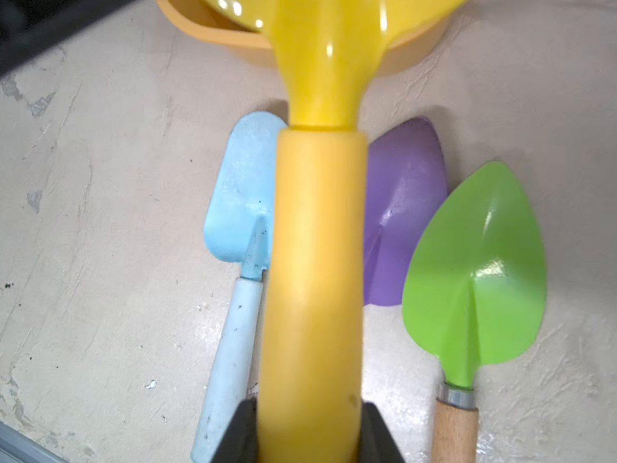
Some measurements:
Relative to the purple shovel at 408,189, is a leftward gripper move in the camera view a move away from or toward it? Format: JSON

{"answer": "away from"}

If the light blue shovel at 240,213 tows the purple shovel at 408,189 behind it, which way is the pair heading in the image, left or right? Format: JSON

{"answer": "left"}

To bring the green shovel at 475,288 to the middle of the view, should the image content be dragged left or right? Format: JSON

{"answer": "left"}

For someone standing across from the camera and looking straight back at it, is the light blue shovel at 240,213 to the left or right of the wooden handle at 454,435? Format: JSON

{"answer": "right"}

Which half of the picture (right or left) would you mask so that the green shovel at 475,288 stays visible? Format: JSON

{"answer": "left"}

